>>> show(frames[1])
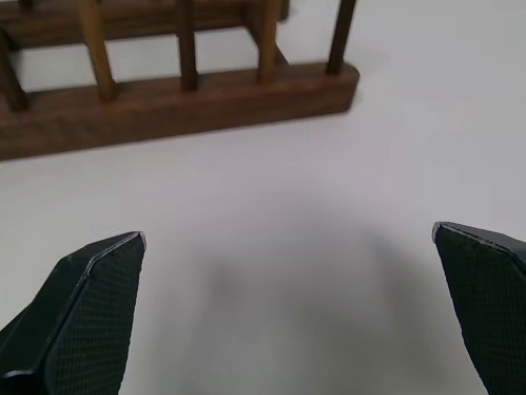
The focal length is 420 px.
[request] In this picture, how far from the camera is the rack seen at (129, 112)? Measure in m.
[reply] 0.184 m
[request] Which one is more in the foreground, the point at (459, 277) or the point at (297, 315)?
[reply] the point at (459, 277)
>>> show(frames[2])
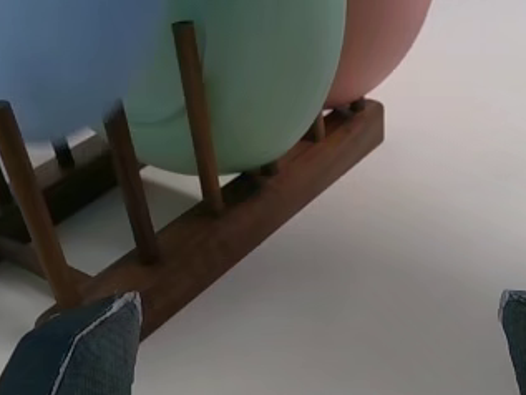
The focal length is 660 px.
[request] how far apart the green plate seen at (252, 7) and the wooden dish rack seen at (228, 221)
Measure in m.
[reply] 0.087 m
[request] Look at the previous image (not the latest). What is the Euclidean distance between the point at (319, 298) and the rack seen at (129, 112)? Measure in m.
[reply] 0.115 m
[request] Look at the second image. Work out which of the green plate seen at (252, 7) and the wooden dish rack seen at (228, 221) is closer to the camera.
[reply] the green plate
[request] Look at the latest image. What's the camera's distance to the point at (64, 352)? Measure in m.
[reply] 0.073 m
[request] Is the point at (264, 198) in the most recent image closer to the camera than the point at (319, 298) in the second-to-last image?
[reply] no
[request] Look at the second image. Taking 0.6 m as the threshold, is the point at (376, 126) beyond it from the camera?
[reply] no
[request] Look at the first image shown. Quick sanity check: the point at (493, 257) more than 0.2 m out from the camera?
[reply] no
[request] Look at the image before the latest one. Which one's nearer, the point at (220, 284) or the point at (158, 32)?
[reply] the point at (220, 284)
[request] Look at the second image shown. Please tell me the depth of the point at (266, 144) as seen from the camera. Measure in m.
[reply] 0.270 m
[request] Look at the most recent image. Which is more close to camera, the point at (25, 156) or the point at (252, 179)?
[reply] the point at (25, 156)
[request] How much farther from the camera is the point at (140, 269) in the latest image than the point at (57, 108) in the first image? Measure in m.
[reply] 0.070 m
